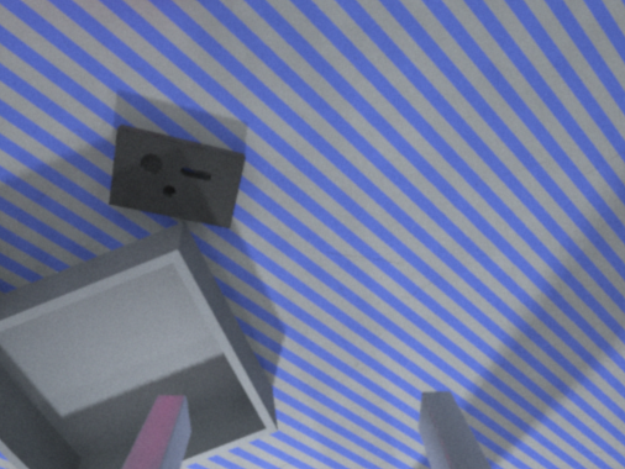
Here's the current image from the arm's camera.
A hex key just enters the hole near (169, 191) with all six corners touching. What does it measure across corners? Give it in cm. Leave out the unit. 0.7
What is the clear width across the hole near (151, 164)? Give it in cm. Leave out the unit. 1.2
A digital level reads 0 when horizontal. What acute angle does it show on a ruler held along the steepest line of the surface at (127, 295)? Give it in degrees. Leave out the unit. 0
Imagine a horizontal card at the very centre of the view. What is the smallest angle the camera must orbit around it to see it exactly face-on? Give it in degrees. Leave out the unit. 24
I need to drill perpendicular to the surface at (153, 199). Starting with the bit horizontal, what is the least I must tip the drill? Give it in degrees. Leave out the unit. 90
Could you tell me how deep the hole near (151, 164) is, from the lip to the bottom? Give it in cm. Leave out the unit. 0.3
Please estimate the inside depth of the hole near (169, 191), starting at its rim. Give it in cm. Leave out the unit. 0.7
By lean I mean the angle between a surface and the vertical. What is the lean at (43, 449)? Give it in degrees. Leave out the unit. 0
